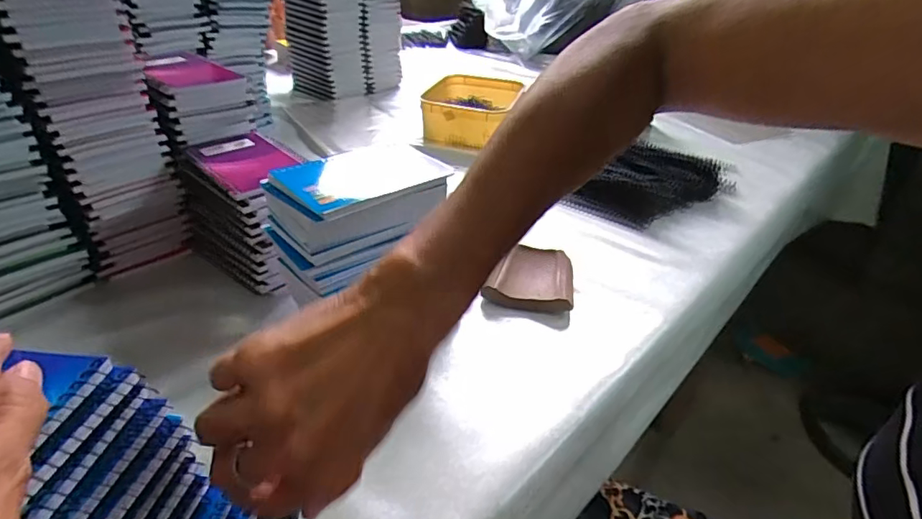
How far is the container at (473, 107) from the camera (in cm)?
92.5
